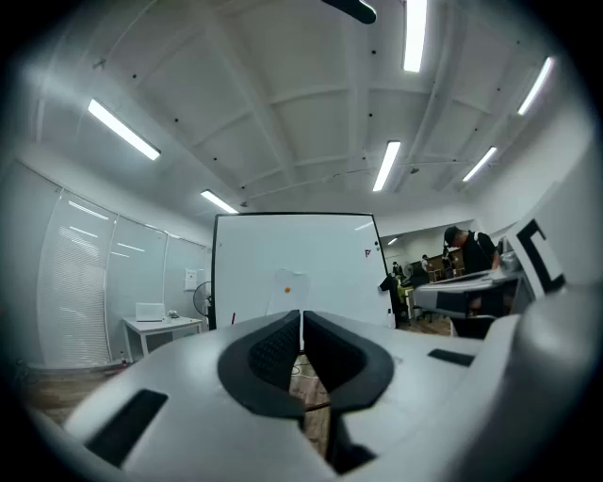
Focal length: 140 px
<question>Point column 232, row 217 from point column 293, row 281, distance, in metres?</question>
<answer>Somewhere around 0.603 metres.</answer>
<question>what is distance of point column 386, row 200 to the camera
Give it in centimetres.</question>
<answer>Point column 386, row 200 sits about 413.7 centimetres away.</answer>
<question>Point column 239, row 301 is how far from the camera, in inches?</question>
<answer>Roughly 30.4 inches.</answer>
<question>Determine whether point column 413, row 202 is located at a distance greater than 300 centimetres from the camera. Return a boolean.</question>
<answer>True</answer>
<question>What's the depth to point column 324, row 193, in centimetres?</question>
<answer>Estimated at 457.4 centimetres.</answer>
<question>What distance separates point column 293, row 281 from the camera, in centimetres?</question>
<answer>I'd estimate 87.2 centimetres.</answer>
